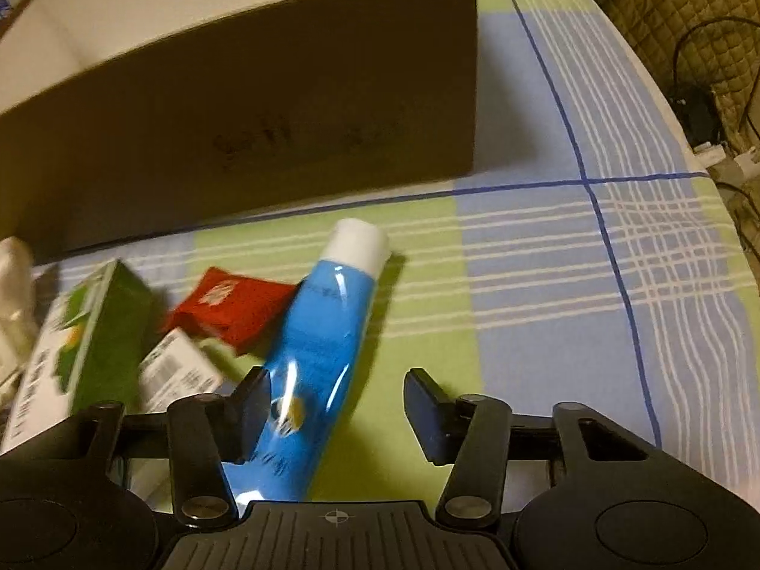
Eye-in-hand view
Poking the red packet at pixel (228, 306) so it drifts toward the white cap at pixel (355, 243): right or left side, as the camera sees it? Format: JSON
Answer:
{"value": "left"}
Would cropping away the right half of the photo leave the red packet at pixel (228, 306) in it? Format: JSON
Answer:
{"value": "yes"}
